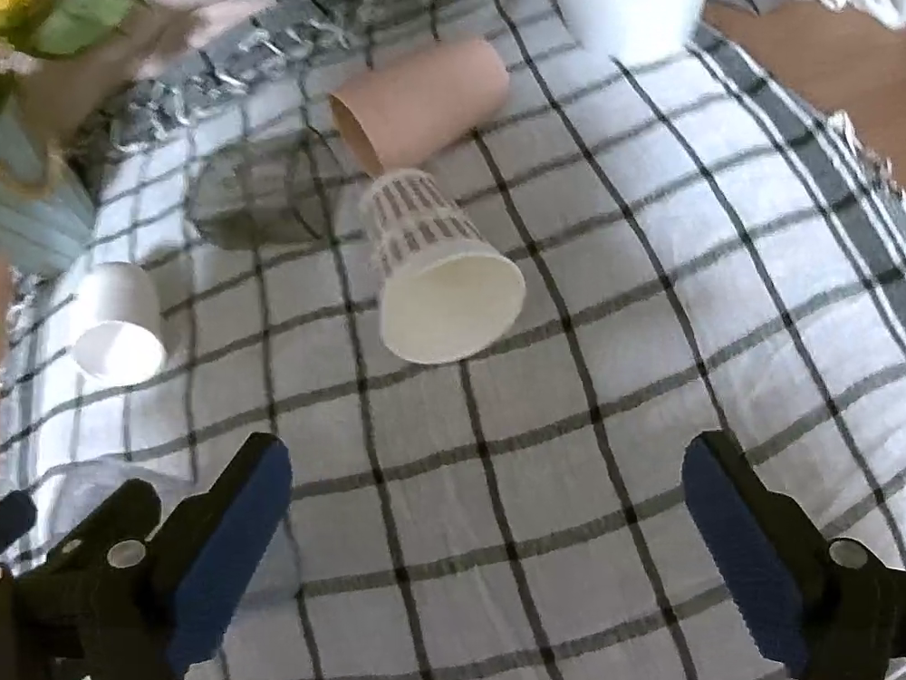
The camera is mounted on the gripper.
Distance from camera: which is greater, the patterned cup at (447, 267) or the white cup at (120, 325)?
A) the patterned cup
B) the white cup
Answer: B) the white cup
Actual length of the pink cup at (419, 103), please.
A) 0.118 m
B) 0.067 m
Answer: A) 0.118 m
